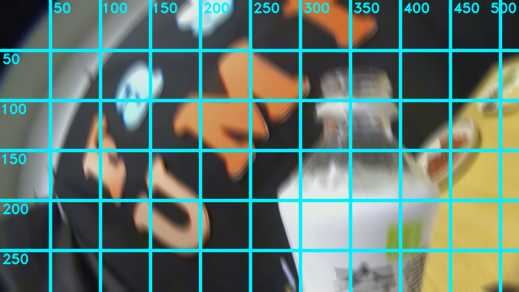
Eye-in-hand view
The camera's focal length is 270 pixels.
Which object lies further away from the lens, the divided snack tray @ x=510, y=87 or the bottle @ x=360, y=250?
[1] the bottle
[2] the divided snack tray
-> 2
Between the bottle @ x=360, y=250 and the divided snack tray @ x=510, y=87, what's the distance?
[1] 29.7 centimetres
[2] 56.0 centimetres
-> 2
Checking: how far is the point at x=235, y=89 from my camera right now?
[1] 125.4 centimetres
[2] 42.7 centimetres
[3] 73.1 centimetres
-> 3
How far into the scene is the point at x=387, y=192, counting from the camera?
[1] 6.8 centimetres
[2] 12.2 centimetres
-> 1
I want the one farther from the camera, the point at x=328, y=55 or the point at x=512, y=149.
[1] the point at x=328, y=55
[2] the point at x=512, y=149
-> 1
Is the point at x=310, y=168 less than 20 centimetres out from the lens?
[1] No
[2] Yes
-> 2
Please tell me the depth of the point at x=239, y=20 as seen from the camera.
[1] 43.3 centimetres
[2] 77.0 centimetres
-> 2
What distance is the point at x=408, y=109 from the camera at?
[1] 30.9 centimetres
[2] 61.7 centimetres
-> 2
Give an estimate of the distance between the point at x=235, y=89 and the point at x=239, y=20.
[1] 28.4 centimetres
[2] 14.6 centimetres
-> 1
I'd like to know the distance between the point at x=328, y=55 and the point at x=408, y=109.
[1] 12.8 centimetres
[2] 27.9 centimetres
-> 2
